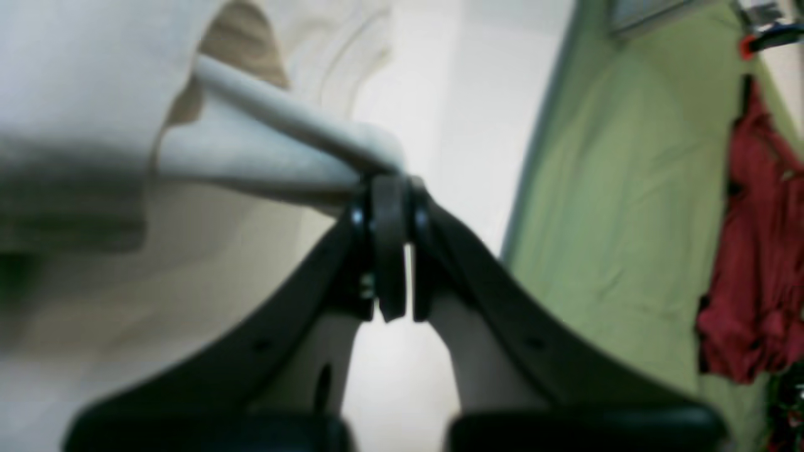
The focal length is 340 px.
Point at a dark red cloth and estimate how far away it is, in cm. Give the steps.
Pixel: (754, 251)
Edge pixels: (750, 79), (750, 382)
Size in pixels = 382 − 79 = 303 px
True size ≈ 46.0 cm
Distance from the camera = focal length × true size ÷ size in pixels = 340 × 46.0 ÷ 303 = 51.6 cm
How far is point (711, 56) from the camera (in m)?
0.454
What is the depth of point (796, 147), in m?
0.647
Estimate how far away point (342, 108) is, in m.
0.209
